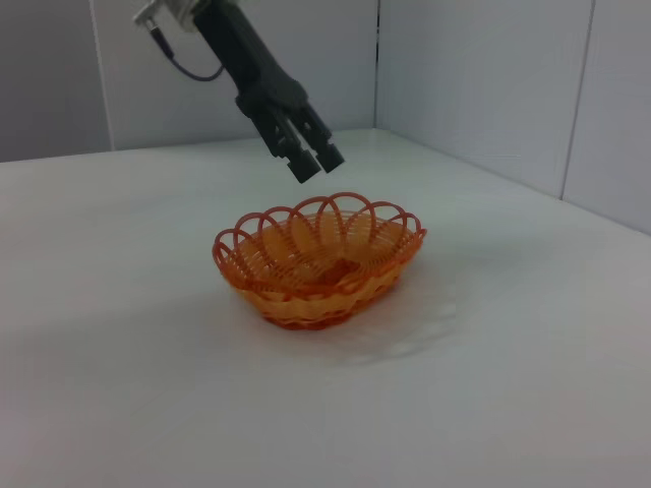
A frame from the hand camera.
Query: Find the real distance, not the image one, between the point at (x=155, y=294) and the point at (x=373, y=319). Answer in a sentence.
Result: The estimated distance from the point at (x=373, y=319) to the point at (x=155, y=294) is 16.1 centimetres.
Query: Find the real distance, not the image one, between the point at (x=433, y=186) and the point at (x=456, y=410). Answer in a sentence.
Result: The estimated distance from the point at (x=456, y=410) to the point at (x=433, y=186) is 39.9 centimetres.
Query: Find the real distance, not the image one, between the point at (x=304, y=61) and the point at (x=15, y=128). Answer in a sentence.
Result: The estimated distance from the point at (x=15, y=128) to the point at (x=304, y=61) is 54.6 centimetres.
Query: Camera distance of the point at (x=373, y=319)? Answer in a sentence.
Result: Along the camera's viewing axis, the point at (x=373, y=319) is 41.8 centimetres out.
Query: Which of these two is further from the camera: the point at (x=456, y=410), the point at (x=433, y=186)? Answer in a sentence.
Result: As for the point at (x=456, y=410) and the point at (x=433, y=186), the farther away is the point at (x=433, y=186).
Query: Check which of the point at (x=15, y=128) and the point at (x=155, y=294) is farther from the camera. Answer in a sentence.
Result: Ranking the point at (x=15, y=128) and the point at (x=155, y=294) by depth, the farther comes out as the point at (x=15, y=128).
Query: Hey, which is nearer the camera, the point at (x=304, y=61) or the point at (x=172, y=357)? Answer in a sentence.
Result: Of the point at (x=304, y=61) and the point at (x=172, y=357), the camera is closer to the point at (x=172, y=357).
